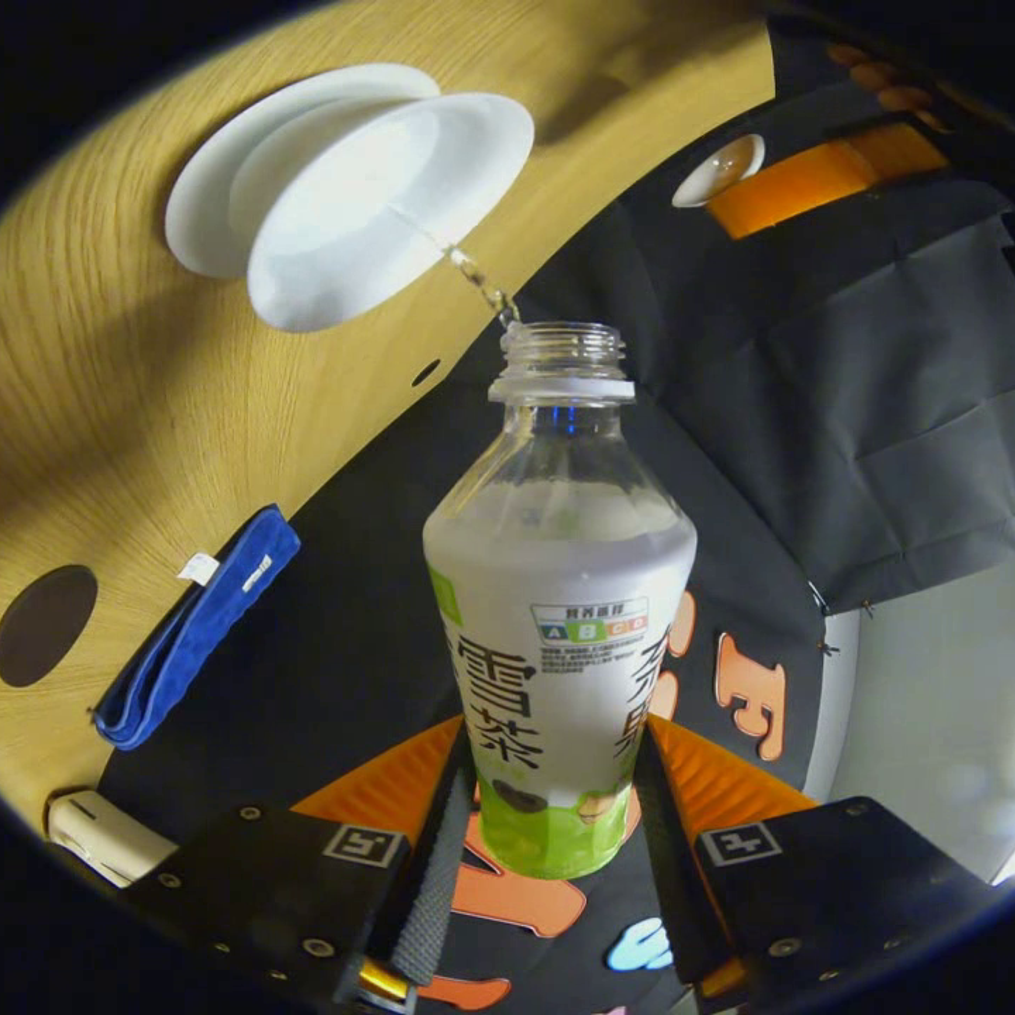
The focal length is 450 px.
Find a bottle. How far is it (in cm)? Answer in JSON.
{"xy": [561, 533], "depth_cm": 7.8}
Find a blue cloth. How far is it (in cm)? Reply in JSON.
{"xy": [254, 575], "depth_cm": 41.2}
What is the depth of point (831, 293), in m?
0.71
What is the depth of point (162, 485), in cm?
20.3
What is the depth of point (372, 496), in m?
0.58
